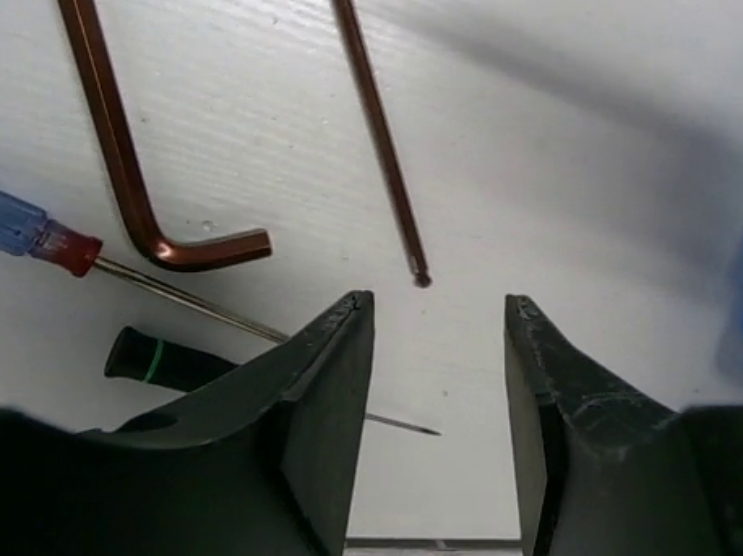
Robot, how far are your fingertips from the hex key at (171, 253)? 126 mm
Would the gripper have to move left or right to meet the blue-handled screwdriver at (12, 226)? left
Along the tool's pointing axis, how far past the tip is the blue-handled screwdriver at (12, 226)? 48 mm
